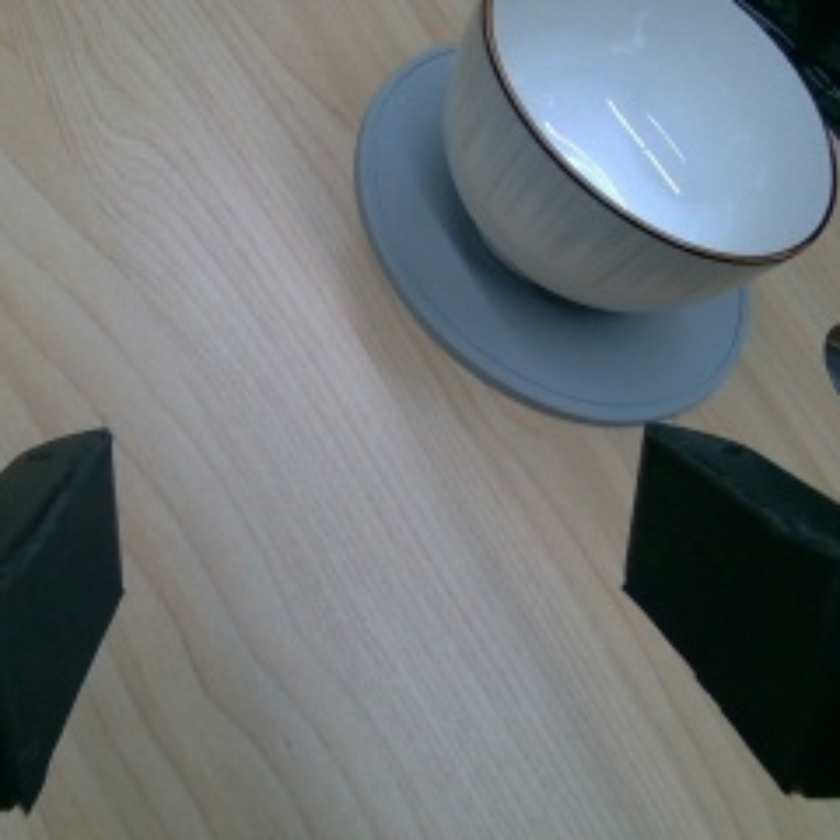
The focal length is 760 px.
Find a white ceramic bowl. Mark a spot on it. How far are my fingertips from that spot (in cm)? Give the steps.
Where the fingertips would meet: at (373, 463), depth ≈ 11.2 cm
White ceramic bowl: at (638, 131), depth ≈ 25.7 cm
Ahead = object depth - fingertip depth = 25.7 - 11.2 = 14.5 cm
Right of the fingertips ≈ 10.1 cm
Down from the fingertips ≈ -10.4 cm
Straight-line distance = √(ahead² + right² + down²) = √(14.5² + 10.1² + (-10.4)²) = 20.5 cm
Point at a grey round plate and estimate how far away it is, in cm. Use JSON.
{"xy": [600, 365], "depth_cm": 25.2}
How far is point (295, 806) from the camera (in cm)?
17.8
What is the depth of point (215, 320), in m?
0.220
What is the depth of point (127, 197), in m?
0.225
